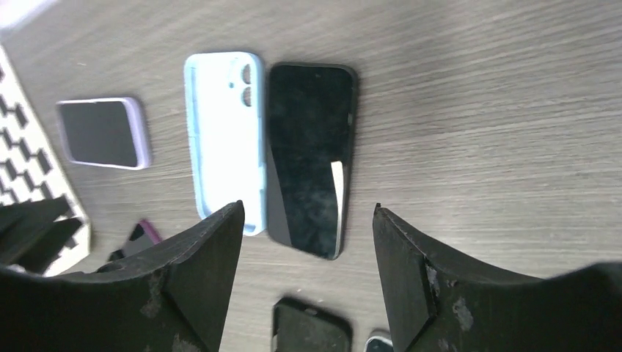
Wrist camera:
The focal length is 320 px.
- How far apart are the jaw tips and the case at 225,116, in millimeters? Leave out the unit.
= 155
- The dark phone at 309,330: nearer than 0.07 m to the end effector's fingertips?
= no
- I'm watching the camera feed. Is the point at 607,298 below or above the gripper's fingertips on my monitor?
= below
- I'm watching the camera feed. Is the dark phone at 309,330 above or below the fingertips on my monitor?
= below
